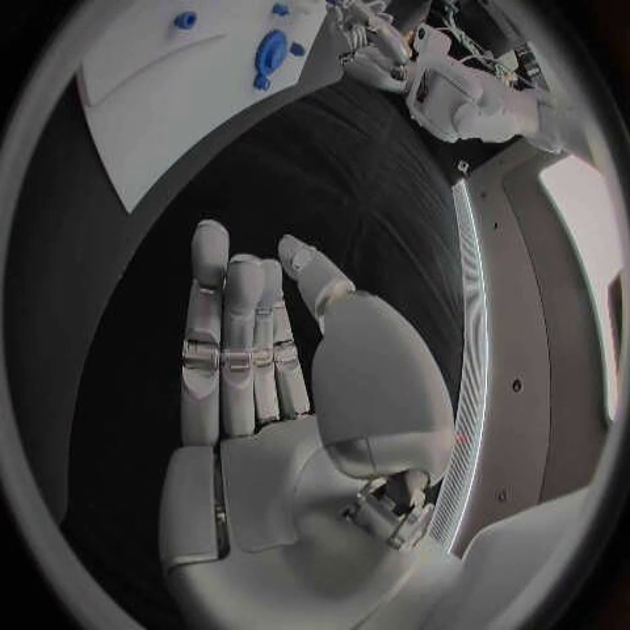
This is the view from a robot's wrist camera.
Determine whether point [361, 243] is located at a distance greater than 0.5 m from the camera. Yes.
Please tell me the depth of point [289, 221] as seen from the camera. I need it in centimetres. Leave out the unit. 70.5
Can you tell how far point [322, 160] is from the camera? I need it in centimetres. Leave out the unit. 85.2
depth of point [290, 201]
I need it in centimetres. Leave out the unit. 72.3
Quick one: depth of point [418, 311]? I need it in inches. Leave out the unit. 38.4
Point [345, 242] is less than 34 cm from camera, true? No.
